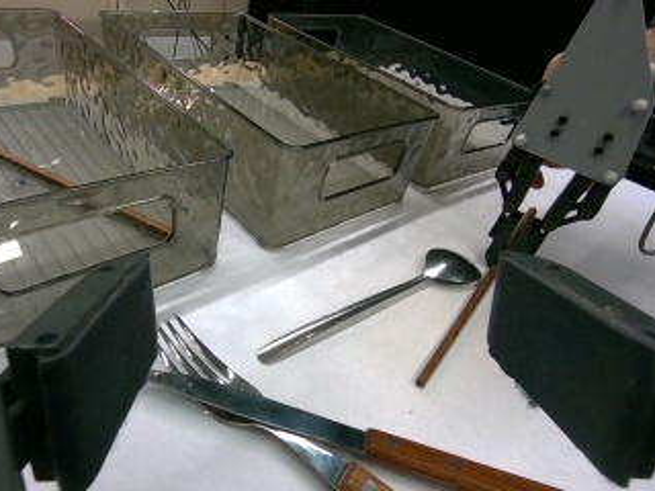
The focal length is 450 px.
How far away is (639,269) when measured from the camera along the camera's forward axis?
388 millimetres

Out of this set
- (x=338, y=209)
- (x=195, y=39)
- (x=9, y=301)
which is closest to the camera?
(x=9, y=301)

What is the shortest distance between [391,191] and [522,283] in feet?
0.90

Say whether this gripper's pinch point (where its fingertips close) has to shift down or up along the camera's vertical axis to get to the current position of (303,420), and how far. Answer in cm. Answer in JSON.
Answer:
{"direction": "down", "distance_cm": 6.9}

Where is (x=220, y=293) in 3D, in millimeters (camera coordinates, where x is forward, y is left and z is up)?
(251, 62, -28)

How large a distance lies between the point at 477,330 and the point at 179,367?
7.01 inches

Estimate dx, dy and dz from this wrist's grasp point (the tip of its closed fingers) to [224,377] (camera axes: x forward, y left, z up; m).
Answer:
(0.094, 0.049, -0.055)

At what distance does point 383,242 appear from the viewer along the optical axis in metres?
0.33

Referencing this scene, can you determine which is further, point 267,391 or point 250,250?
point 250,250

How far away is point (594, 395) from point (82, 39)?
0.38 meters

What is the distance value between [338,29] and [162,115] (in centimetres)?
38.2

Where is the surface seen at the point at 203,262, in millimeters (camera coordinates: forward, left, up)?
(256, 73, -10)

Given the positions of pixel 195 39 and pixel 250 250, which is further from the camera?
pixel 195 39

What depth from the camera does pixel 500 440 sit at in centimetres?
22.1

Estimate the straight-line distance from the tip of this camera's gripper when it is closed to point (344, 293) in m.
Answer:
0.17

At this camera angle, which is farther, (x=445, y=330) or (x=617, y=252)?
(x=617, y=252)

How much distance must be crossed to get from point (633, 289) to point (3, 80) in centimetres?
53.0

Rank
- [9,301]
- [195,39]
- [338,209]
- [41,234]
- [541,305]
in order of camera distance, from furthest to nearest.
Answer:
[195,39] > [338,209] > [41,234] > [9,301] > [541,305]

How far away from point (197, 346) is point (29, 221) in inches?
3.76

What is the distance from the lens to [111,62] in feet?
0.95

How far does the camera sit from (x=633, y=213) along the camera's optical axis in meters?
0.47

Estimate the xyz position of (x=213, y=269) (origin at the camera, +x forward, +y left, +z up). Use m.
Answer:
(0.266, 0.069, -0.014)

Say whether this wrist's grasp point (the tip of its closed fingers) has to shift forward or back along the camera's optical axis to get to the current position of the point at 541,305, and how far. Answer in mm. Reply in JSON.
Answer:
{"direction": "back", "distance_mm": 30}

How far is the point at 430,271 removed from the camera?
312 millimetres

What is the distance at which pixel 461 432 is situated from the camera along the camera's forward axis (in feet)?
0.72

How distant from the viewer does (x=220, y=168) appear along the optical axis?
0.22 metres

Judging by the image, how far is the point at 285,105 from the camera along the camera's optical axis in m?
0.46
